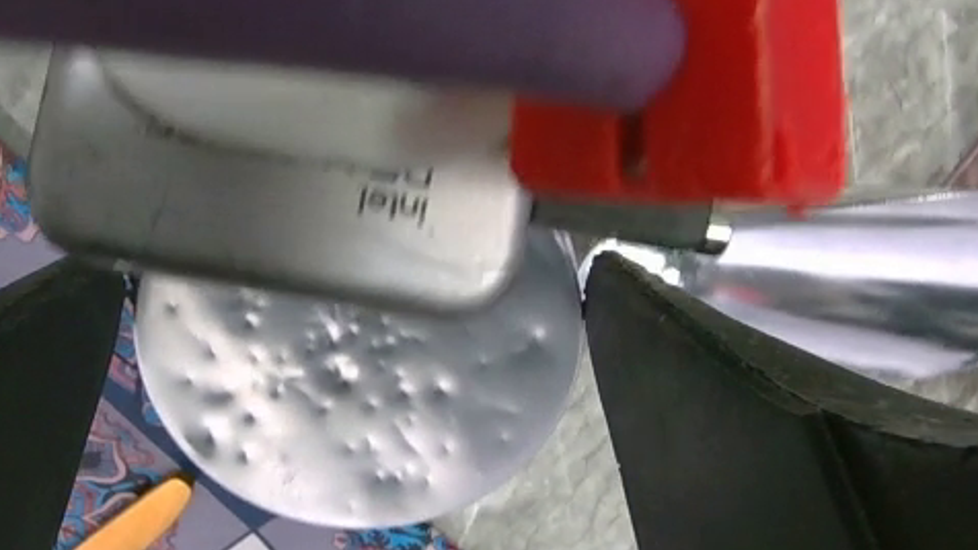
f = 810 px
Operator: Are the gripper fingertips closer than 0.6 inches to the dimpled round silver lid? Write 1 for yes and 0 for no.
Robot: 0
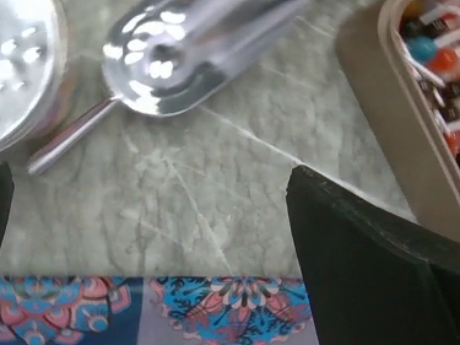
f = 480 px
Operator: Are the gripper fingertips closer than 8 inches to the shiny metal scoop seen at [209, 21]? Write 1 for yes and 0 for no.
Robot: 1
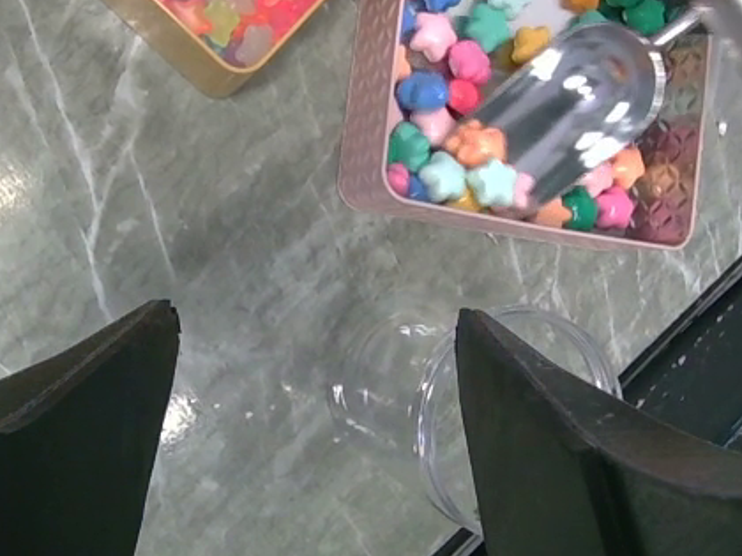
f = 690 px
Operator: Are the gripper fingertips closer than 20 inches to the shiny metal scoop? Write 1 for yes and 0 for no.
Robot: 1
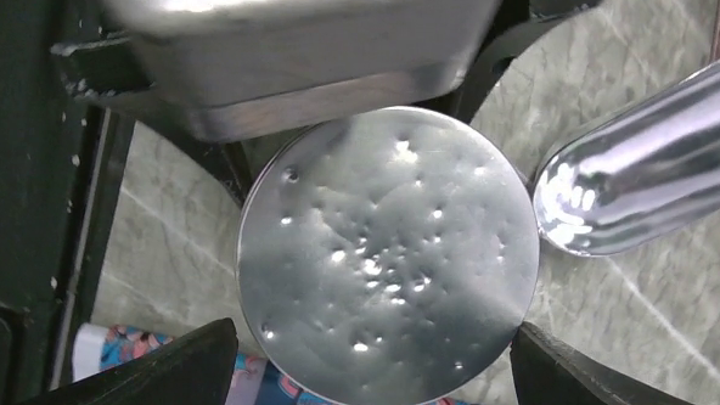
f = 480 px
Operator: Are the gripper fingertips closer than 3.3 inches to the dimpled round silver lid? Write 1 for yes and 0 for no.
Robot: 1
